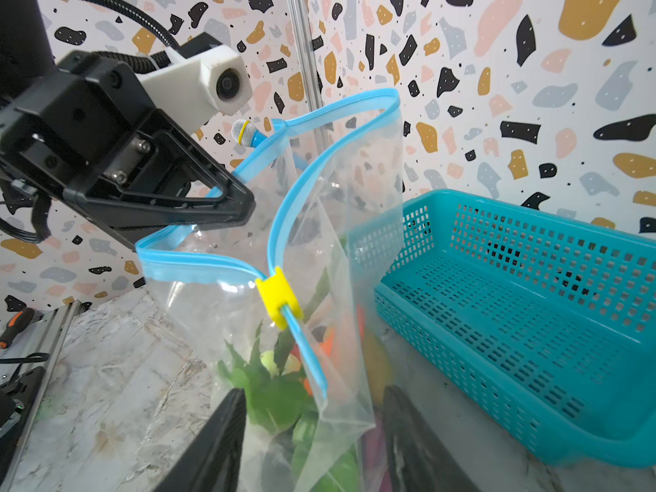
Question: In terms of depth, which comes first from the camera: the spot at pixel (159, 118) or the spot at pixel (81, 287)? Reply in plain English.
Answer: The spot at pixel (159, 118) is closer to the camera.

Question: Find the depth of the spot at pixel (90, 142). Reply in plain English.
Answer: Its depth is about 134 millimeters.

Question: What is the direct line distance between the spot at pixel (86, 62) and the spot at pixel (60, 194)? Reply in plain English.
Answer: approx 64 millimeters

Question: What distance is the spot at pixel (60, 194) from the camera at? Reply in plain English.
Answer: Depth: 137 millimeters.

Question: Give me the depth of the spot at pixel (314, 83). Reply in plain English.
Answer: It's about 749 millimeters away.

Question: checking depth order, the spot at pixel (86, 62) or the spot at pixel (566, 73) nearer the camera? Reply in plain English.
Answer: The spot at pixel (86, 62) is closest.

